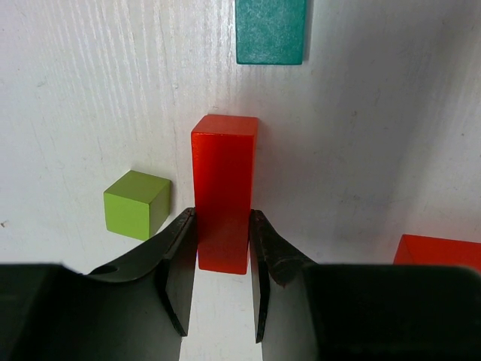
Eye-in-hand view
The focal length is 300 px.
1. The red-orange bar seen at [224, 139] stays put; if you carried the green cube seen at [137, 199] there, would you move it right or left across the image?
Right.
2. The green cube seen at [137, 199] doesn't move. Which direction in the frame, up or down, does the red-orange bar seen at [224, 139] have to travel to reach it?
Down.
